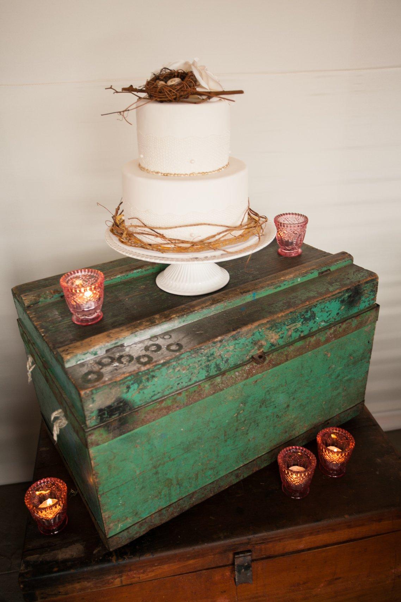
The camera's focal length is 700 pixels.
> Looking at this photo, what's the depth of the bird nest cake topper in cm?
103 centimetres
> Is the orange glass votive seen at (48, 504) set back farther from the camera than point (291, 123)? Return a boolean.
false
> Work out how far point (64, 140) is from the camera's viewpoint. I need it in cm.
140 centimetres
> How far from the camera would you say point (133, 371) is in cm?
100 centimetres
> For this image, determine the depth of point (290, 145). I need it in cm.
154 centimetres
